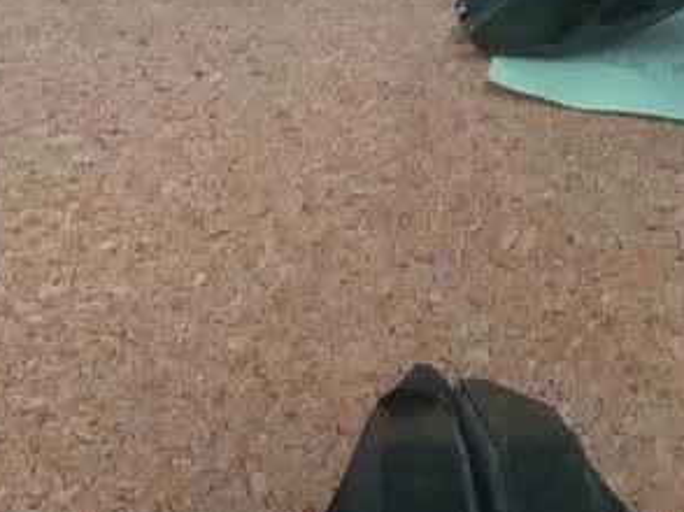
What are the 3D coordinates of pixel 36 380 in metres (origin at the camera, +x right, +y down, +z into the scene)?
(-0.039, 0.016, 0.118)

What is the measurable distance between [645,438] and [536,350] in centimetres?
1.9

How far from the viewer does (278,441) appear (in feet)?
0.361

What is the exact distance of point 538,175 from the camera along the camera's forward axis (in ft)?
0.500

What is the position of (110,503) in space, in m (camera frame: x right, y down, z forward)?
(-0.026, 0.028, 0.103)

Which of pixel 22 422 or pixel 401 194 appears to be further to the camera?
pixel 401 194

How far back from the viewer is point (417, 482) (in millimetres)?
74

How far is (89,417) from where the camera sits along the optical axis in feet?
0.370

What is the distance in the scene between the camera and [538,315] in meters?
0.127

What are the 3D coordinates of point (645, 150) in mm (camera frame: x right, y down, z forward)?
(53, -18, 159)

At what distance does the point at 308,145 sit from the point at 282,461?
68mm

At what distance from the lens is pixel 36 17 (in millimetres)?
198

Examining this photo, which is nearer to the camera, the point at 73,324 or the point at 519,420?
the point at 519,420

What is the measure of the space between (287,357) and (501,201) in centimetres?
4.7

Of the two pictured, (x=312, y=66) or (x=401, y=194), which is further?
(x=312, y=66)

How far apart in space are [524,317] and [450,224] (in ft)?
0.075

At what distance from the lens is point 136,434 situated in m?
0.111

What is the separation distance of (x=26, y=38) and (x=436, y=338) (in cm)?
11.6

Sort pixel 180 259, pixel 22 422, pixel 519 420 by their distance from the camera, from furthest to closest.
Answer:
pixel 180 259 → pixel 22 422 → pixel 519 420

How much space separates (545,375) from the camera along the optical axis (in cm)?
11.8

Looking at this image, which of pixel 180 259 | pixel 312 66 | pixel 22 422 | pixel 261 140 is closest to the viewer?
pixel 22 422

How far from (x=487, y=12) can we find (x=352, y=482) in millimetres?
122

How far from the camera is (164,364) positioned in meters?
0.120
